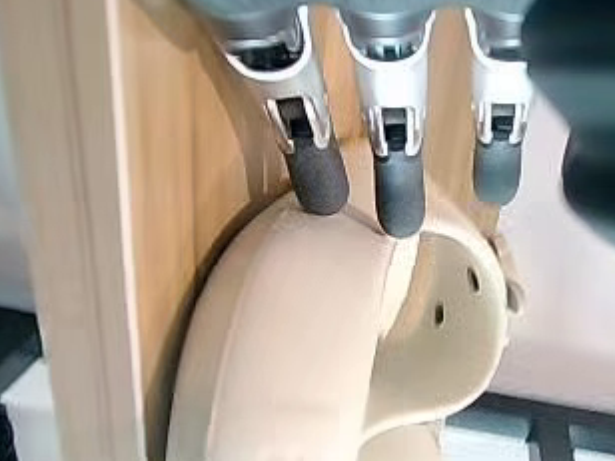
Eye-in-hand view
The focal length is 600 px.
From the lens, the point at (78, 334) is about 3 in away.
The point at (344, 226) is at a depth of 5 in.
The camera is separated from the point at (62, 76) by 3 in.
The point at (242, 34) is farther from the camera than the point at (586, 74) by 1 in.
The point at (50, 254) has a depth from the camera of 3 in.
